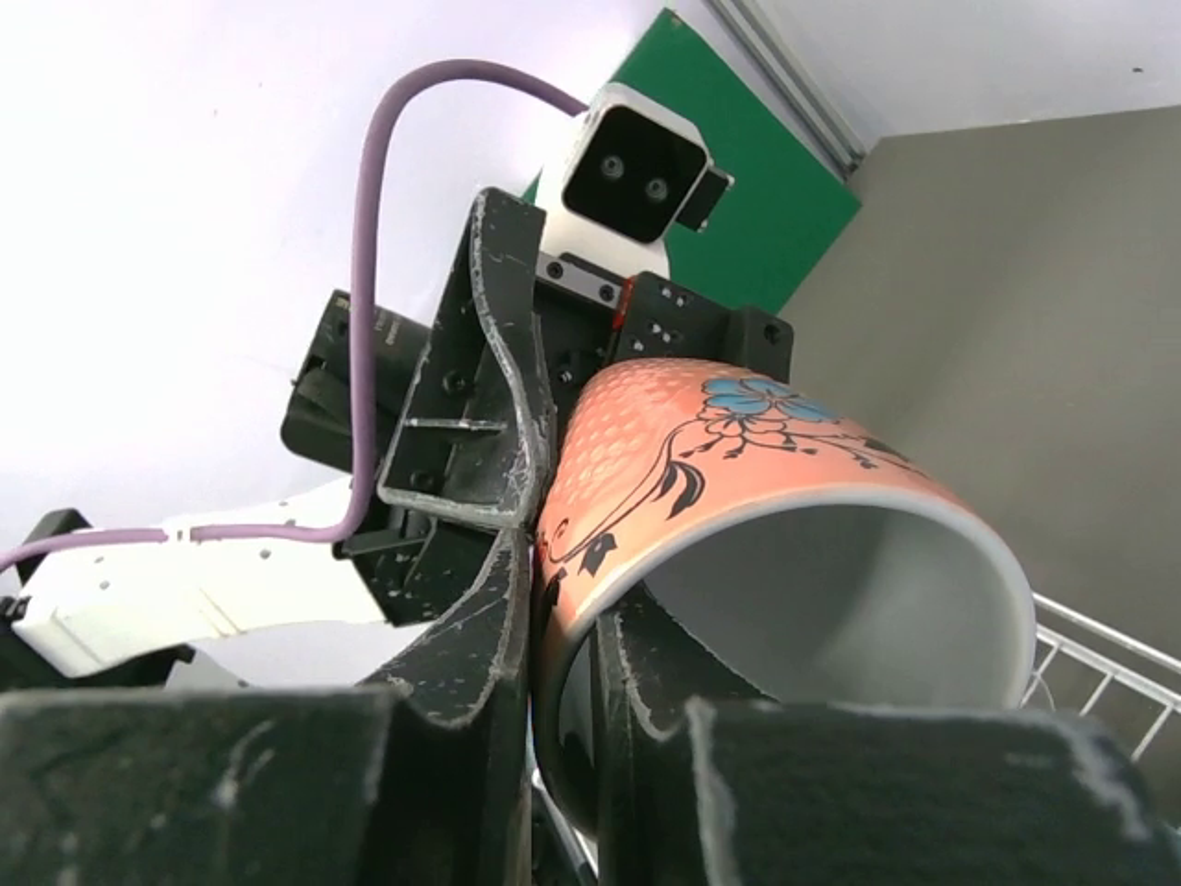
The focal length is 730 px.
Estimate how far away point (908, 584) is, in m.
0.136
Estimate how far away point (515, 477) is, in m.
0.156
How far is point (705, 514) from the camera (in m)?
0.097
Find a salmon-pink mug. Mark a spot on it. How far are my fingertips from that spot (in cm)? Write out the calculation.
Where the fingertips would meet: pixel (572, 547), depth: about 14.9 cm
Salmon-pink mug: pixel (798, 545), depth: about 15.9 cm
Forward = object depth - fingertip depth = 15.9 - 14.9 = 1.0 cm
Right of the fingertips: about 4.9 cm
Down from the fingertips: about 0.1 cm
Total distance = sqrt(forward^2 + right^2 + down^2) = sqrt(1.0^2 + 4.9^2 + 0.1^2) = 5.0 cm
